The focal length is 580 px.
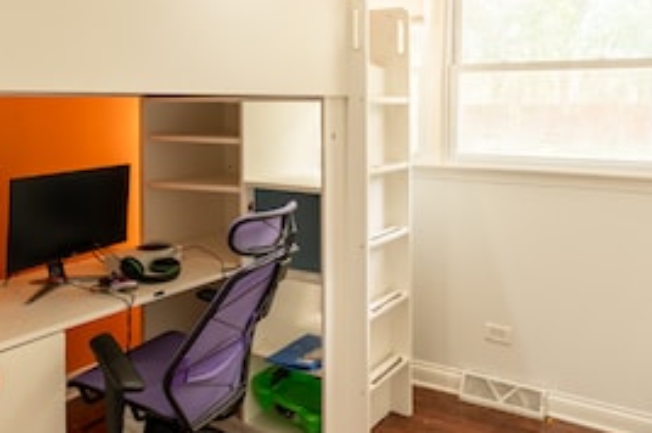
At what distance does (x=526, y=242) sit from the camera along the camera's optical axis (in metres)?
2.93

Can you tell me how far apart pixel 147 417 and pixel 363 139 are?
4.30 feet

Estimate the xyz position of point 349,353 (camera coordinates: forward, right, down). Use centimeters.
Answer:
(267, 11, 57)

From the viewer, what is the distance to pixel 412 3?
3.11 metres

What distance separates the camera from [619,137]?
2.69 meters

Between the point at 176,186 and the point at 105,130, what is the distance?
0.67 metres

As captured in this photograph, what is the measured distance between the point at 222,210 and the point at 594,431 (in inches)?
84.1

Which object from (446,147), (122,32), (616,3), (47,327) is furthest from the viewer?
(446,147)

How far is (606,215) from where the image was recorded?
107 inches

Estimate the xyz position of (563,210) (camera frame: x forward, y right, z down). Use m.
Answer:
(2.82, 1.16, -0.05)

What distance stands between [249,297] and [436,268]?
1.42m

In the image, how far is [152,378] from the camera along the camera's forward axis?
2337 mm

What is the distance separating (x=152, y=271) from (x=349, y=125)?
1.01 metres

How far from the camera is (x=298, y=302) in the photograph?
9.79 feet

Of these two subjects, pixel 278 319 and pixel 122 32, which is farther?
pixel 278 319

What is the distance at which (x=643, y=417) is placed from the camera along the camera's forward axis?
9.19 ft

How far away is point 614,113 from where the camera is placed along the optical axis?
2680 millimetres

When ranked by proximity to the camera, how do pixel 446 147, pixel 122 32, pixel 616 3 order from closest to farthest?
pixel 122 32
pixel 616 3
pixel 446 147

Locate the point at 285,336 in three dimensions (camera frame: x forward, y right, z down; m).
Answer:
(2.97, -0.19, 0.55)

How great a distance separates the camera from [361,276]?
2.58 metres

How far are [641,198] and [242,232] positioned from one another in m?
1.81

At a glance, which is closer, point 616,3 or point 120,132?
point 616,3
